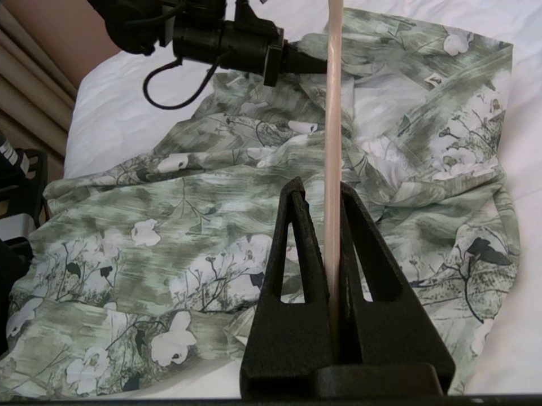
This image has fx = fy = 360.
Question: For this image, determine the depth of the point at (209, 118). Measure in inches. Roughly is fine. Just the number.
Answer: 20

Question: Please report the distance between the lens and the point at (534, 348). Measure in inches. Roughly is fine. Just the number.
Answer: 9

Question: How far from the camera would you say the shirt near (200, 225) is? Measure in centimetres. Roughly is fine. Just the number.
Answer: 43

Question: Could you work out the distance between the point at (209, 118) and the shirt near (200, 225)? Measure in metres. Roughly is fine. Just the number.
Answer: 0.16

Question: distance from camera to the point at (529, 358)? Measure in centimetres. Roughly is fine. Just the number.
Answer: 22

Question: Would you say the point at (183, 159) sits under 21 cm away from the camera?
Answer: no

